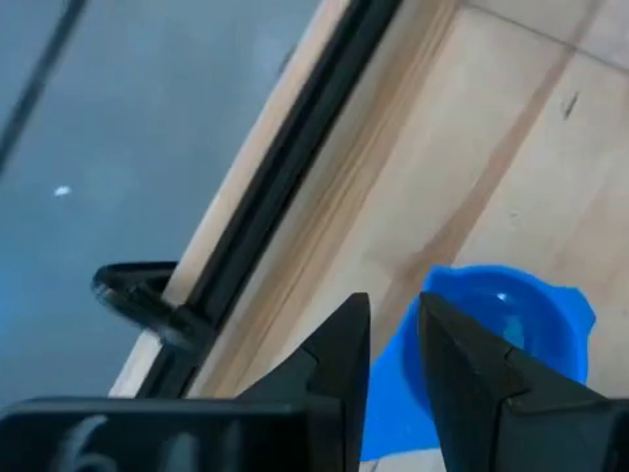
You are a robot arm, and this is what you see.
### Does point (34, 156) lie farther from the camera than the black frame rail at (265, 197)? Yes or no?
yes

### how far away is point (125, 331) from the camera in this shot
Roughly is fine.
116 cm

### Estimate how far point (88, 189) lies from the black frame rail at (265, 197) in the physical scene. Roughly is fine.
114 cm

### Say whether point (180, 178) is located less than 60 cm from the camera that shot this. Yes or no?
no

